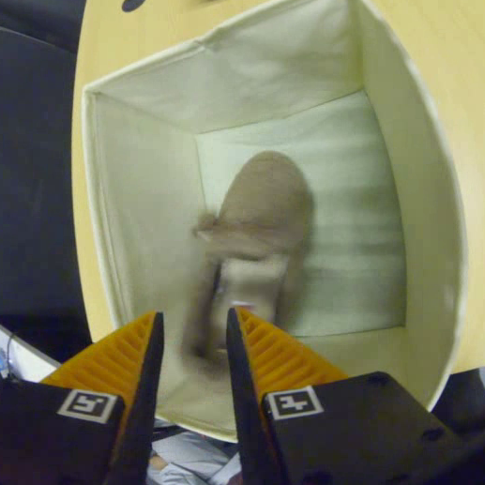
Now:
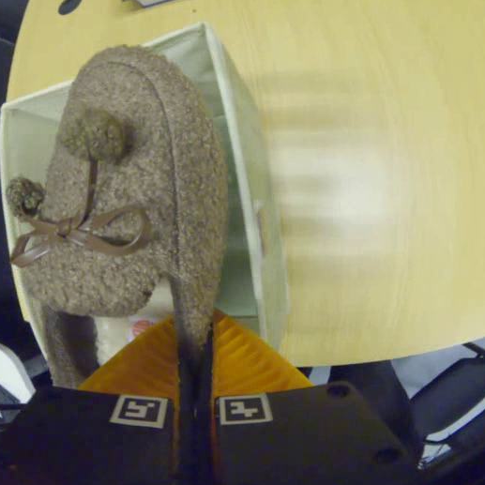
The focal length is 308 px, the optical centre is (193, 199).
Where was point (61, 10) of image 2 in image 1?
[125, 8]
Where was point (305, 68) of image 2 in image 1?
[411, 52]
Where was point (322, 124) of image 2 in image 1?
[440, 110]
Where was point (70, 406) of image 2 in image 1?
on the gripper
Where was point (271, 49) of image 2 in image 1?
hidden
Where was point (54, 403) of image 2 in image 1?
on the gripper
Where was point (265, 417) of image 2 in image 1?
on the gripper
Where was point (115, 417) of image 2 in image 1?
on the gripper
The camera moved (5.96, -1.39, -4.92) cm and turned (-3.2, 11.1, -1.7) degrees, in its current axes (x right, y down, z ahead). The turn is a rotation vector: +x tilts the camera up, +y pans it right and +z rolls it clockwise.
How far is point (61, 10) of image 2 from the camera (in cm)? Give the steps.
Same point in image 1: (125, 8)
Lens distortion: too large to triangulate
Depth ≈ 43.5 cm
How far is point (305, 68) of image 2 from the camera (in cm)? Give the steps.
Same point in image 1: (411, 52)
Lens distortion: too large to triangulate
Depth ≈ 30.3 cm
